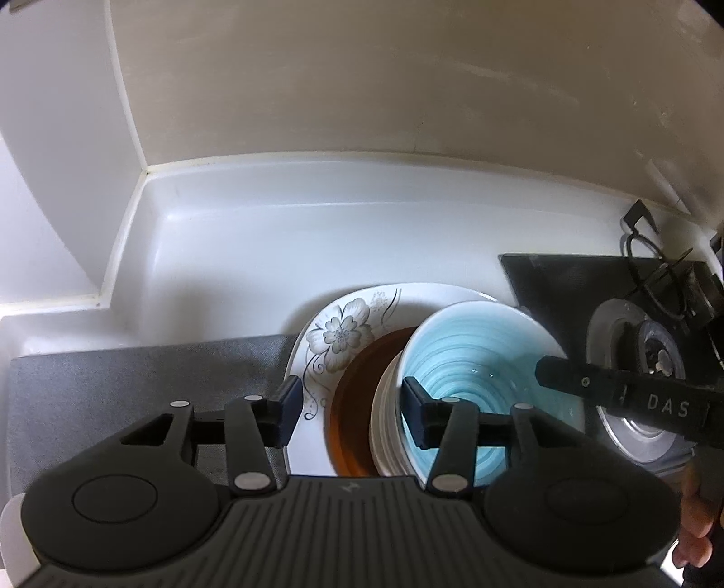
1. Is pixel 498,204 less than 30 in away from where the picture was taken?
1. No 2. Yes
2
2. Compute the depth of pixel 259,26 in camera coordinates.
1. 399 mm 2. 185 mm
2
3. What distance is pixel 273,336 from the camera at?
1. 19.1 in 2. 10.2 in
2
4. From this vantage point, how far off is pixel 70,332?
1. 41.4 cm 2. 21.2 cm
2
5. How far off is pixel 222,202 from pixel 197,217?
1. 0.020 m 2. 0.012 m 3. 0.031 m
3
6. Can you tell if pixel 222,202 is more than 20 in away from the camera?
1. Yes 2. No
2
